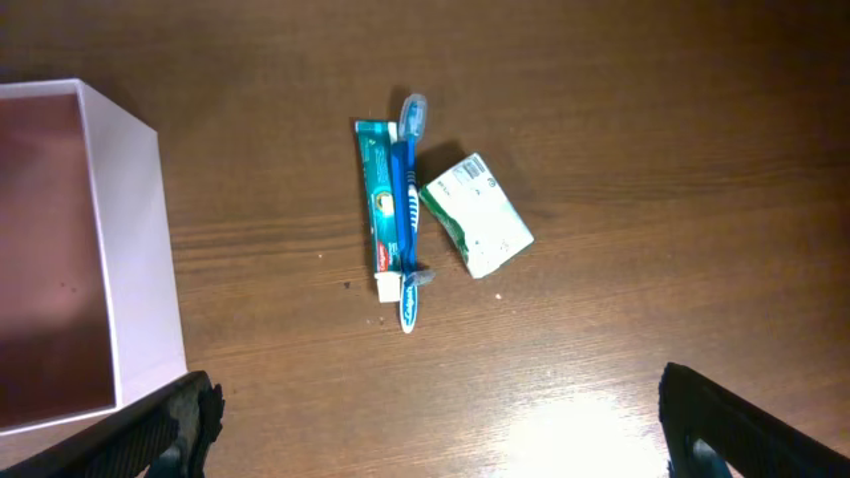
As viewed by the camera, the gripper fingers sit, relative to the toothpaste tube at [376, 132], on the right.
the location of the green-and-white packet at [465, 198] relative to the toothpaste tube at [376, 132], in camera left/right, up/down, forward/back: 2.8 inches to the right, 2.2 inches down and 0.8 inches back
